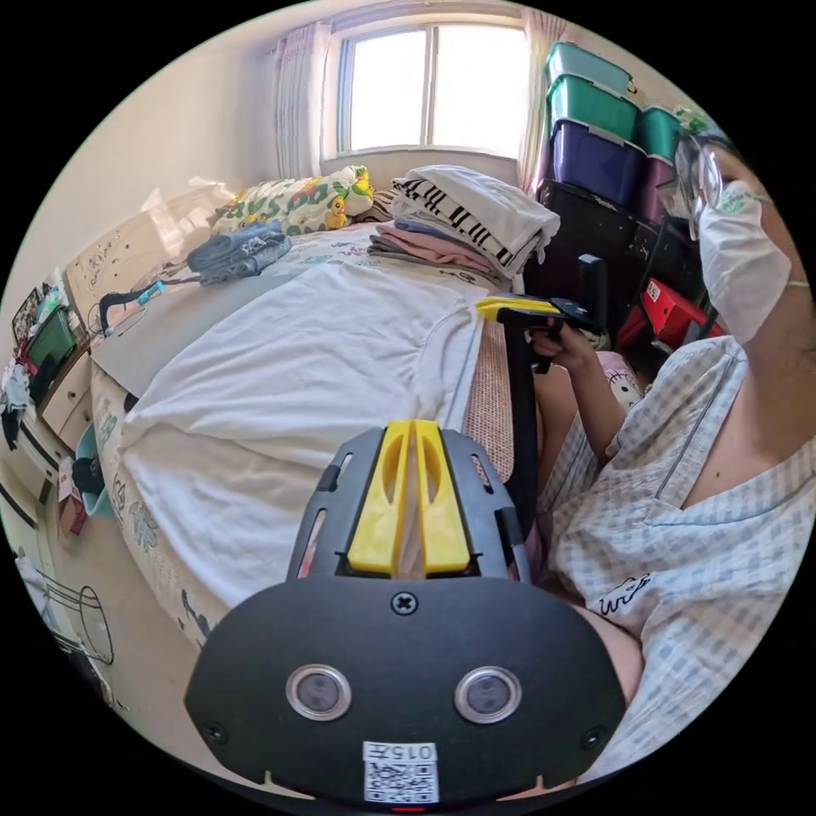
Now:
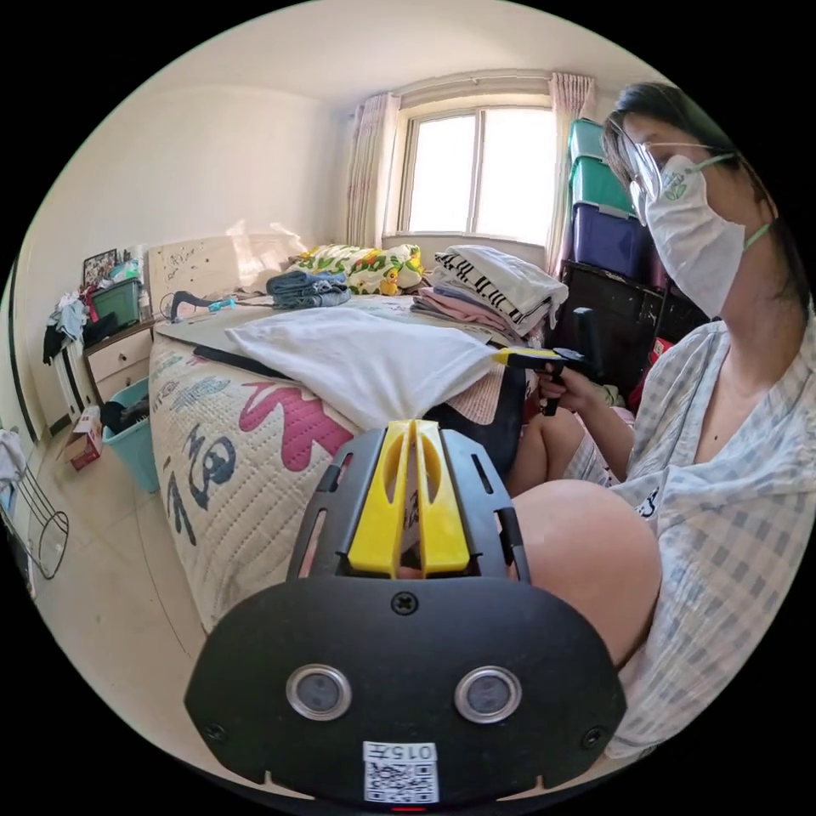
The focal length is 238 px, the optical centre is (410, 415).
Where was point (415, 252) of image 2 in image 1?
[361, 174]
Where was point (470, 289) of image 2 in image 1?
[444, 223]
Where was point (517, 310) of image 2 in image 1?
[505, 250]
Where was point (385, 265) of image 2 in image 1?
[328, 194]
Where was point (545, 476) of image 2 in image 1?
[541, 449]
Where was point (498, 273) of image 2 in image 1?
[479, 202]
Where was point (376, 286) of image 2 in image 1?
[320, 220]
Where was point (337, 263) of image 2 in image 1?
[270, 203]
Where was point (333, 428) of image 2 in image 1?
hidden
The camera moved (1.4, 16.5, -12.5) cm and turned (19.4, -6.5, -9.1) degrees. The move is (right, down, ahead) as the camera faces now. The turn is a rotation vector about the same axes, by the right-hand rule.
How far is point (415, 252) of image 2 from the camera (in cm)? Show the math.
Same point in image 1: (361, 174)
Lens distortion: too large to triangulate
Estimated depth ≈ 191.2 cm
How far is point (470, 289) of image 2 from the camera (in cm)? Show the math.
Same point in image 1: (444, 223)
Lens distortion: too large to triangulate
Estimated depth ≈ 86.9 cm
